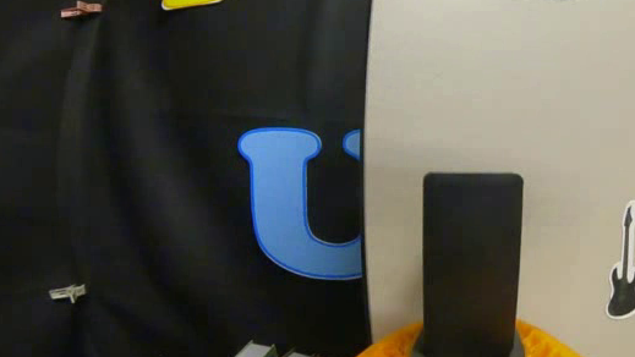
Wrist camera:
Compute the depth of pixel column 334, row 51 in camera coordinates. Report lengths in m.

0.652 m.

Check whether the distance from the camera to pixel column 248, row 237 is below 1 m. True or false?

True.

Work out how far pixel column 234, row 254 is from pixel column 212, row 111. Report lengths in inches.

11.8 in.

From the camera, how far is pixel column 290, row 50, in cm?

67.7 cm.

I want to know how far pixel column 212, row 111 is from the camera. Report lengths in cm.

73.7 cm.

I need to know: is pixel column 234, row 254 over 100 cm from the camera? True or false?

False.

